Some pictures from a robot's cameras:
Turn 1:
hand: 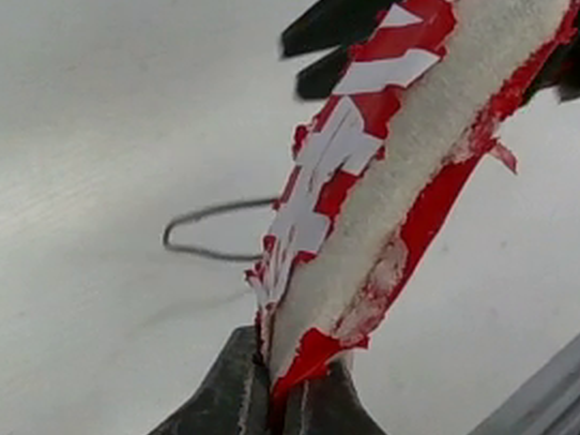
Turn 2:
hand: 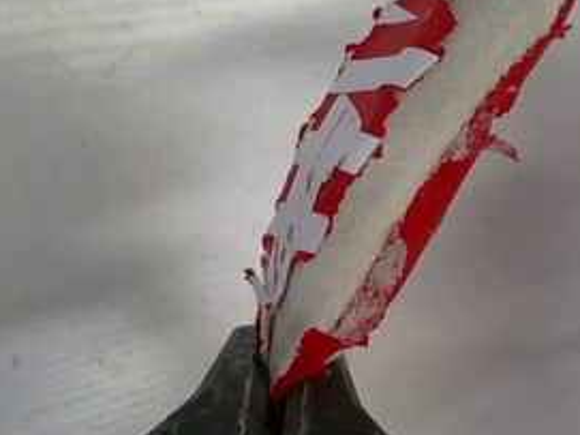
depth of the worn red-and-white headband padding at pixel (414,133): 0.106 meters.
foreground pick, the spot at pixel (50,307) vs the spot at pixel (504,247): The spot at pixel (50,307).
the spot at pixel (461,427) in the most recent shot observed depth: 0.266 meters.
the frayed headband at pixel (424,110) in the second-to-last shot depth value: 0.105 meters.
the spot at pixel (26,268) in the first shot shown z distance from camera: 0.413 meters.
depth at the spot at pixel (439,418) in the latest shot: 0.263 meters.
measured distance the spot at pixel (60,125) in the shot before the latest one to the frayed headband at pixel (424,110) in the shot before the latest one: 0.361 meters.
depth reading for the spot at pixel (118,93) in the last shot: 0.218 meters.
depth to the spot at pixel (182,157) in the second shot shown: 0.226 meters.
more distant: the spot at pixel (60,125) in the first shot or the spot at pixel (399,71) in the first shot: The spot at pixel (60,125) in the first shot.
